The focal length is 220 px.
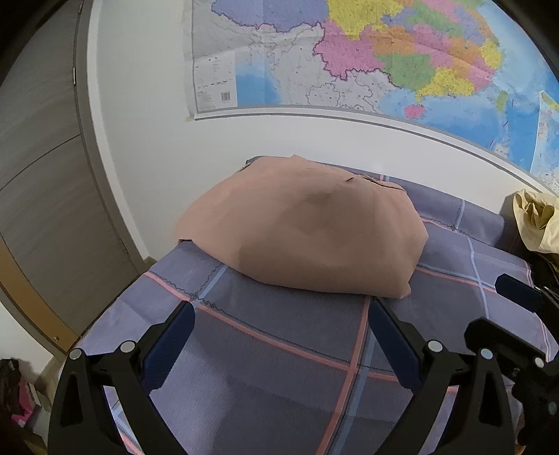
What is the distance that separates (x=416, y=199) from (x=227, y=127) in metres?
0.409

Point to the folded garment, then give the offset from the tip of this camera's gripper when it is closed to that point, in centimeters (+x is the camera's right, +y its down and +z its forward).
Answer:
[307,231], offset (3.1, -4.0, 9.3)

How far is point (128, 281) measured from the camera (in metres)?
1.023

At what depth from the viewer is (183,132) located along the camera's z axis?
492 millimetres

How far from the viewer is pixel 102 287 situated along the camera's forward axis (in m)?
0.859

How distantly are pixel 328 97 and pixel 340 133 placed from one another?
7.0 centimetres

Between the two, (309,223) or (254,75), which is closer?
(309,223)

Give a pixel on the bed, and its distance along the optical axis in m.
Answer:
(280, 336), 0.165 m

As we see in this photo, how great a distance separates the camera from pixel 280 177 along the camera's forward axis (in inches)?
11.27

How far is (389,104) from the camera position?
0.857 ft

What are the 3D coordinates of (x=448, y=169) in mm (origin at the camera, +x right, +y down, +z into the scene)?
(276, -110, 257)

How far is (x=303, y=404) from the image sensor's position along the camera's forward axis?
0.115 meters

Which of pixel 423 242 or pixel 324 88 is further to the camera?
pixel 324 88

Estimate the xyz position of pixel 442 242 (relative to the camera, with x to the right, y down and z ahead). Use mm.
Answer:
(239, 8, 249)

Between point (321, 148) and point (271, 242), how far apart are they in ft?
0.722

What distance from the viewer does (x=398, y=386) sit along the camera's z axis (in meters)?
0.115

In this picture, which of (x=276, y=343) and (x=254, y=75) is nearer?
(x=276, y=343)

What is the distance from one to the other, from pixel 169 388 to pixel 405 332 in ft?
0.548

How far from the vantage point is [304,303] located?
19.3 centimetres

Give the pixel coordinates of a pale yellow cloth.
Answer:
(538,224)
